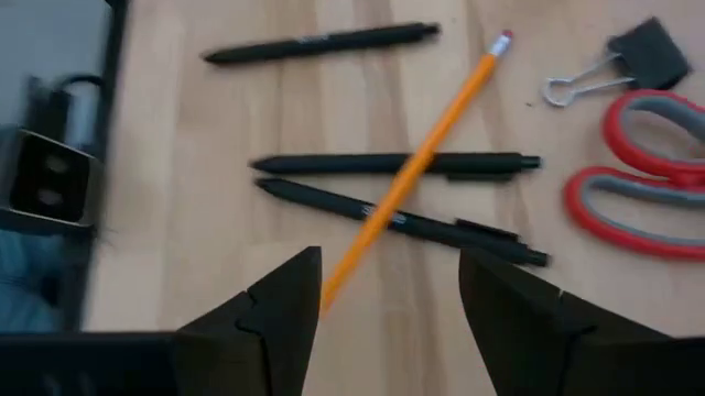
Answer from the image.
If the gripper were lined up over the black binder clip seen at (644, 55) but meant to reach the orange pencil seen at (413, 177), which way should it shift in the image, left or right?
left
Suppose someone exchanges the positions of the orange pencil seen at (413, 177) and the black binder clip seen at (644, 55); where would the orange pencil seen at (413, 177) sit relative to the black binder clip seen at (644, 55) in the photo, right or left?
right
